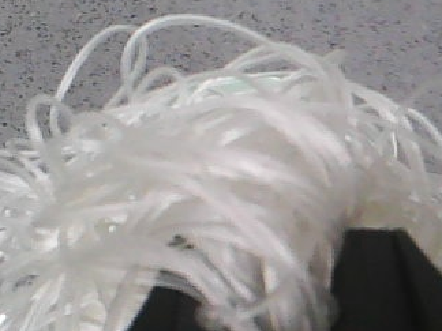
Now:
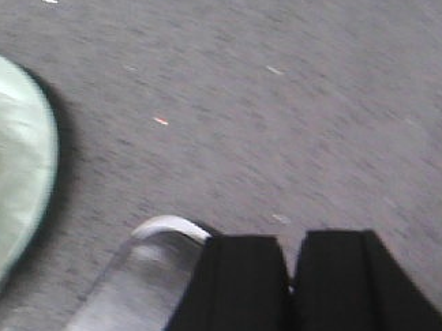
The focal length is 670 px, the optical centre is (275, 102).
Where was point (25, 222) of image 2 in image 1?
hidden
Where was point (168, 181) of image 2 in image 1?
out of view
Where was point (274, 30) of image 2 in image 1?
out of view
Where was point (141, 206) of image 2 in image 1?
out of view
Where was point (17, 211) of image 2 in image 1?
hidden
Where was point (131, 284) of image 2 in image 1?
out of view
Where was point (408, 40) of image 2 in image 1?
out of view
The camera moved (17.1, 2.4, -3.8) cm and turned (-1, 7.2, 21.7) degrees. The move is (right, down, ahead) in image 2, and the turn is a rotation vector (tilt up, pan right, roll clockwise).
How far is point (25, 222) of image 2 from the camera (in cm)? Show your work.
In image 1: hidden, so can't triangulate
Depth: about 36.9 cm
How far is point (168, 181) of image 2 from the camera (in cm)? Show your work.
In image 1: out of view, so can't triangulate
Depth: about 38.0 cm
